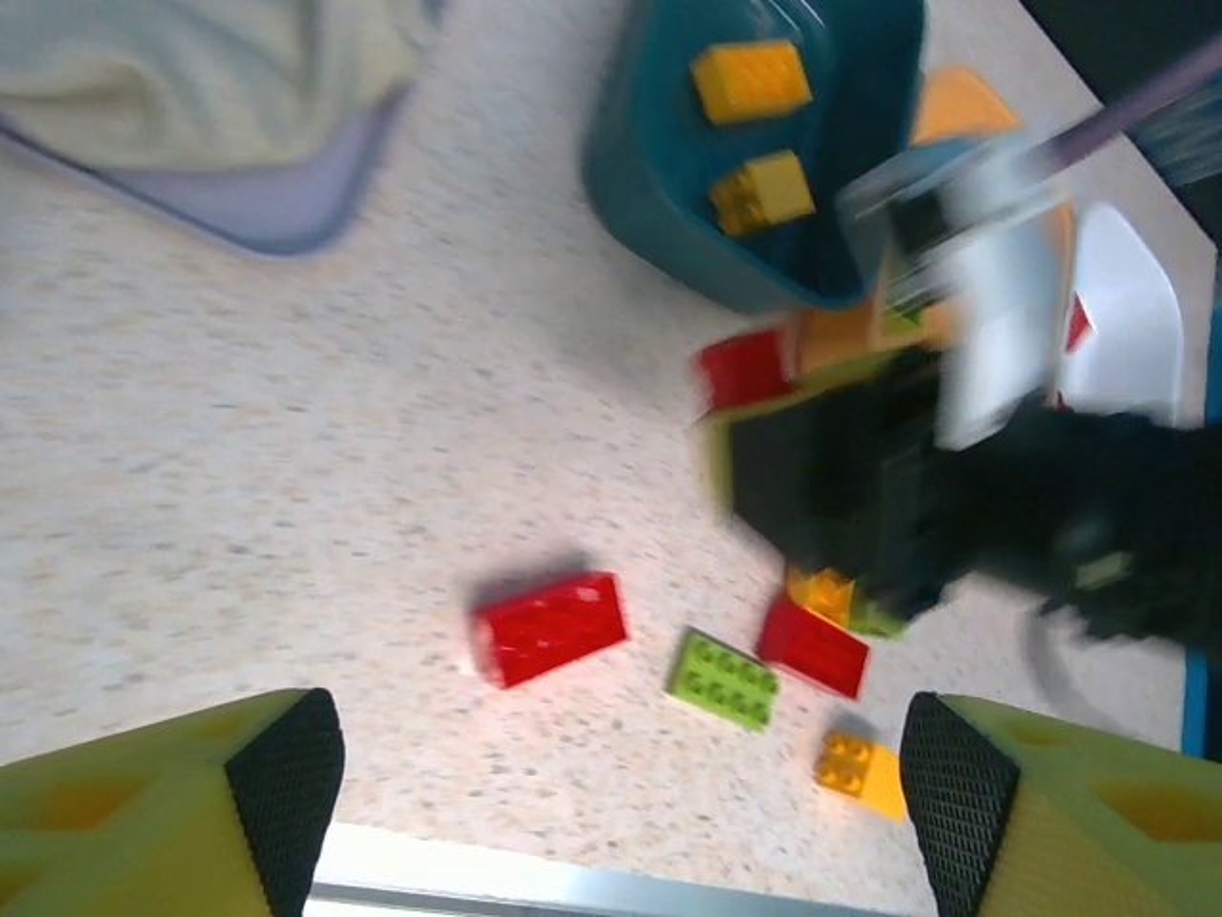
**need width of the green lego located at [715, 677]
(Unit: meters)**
0.032 m

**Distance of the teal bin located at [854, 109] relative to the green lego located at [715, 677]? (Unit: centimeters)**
33.3 cm

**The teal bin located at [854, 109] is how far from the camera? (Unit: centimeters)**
43.4 cm

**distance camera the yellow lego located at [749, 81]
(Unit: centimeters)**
39.9 cm

